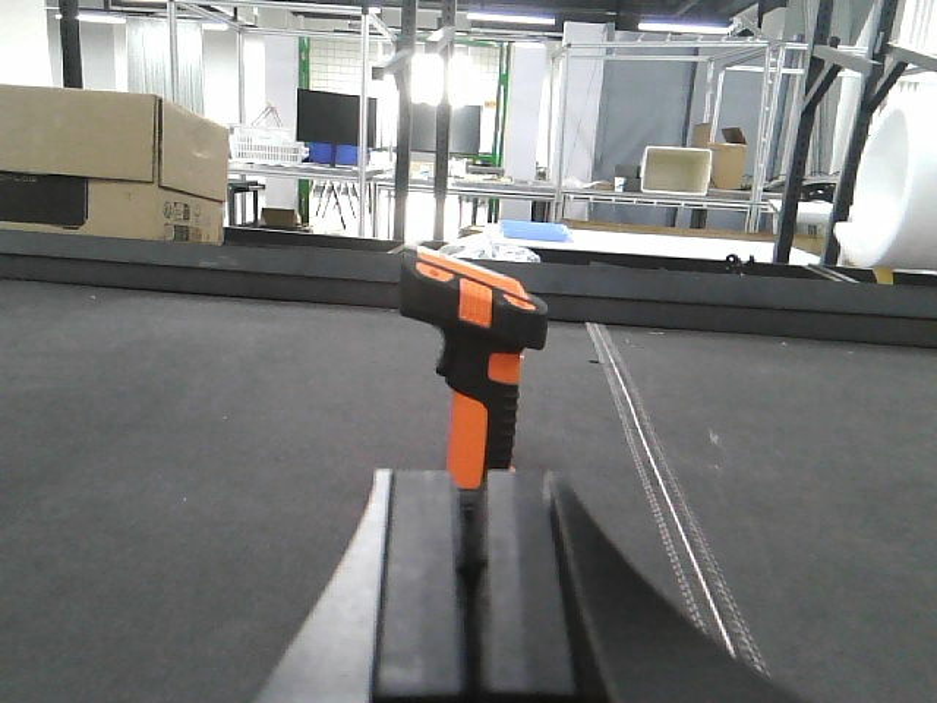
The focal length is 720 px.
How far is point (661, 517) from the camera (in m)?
0.501
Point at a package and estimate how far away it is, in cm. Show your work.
Position in the image: (95, 161)
Endpoints: (107, 235), (116, 93)
Size in the image = sqrt((116 - 107)^2 + (235 - 93)^2) = 142 px
Physical size ≈ 20.8 cm
Distance = focal length * physical size / size in the image = 720 * 20.8 / 142 = 105.5 cm
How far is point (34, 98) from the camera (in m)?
1.063
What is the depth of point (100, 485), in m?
0.500
